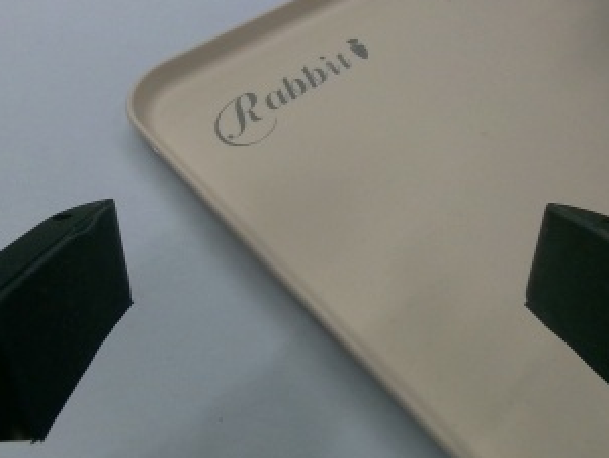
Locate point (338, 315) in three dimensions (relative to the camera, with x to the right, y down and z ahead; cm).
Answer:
(1.2, 3.0, 15.2)

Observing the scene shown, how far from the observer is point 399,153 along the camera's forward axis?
19.4 cm

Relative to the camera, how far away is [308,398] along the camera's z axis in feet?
0.456

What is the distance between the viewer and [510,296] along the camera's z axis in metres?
0.155

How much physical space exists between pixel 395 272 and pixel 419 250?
0.045 feet

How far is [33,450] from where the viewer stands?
0.132m

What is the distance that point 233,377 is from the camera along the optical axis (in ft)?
0.469

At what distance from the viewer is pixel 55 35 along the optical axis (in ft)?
0.852

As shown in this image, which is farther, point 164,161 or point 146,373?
point 164,161

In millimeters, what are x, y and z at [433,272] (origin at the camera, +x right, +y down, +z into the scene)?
(47, 16, 161)

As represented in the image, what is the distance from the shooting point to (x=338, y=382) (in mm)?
141

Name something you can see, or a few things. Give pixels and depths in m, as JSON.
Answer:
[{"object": "beige tray", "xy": [433, 238], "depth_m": 0.169}]

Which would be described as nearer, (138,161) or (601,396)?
(601,396)

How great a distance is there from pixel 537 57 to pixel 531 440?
0.192 m

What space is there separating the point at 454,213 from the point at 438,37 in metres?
0.123

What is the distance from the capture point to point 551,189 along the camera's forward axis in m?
0.181

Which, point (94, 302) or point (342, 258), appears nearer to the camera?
point (94, 302)

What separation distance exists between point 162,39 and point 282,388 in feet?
0.692
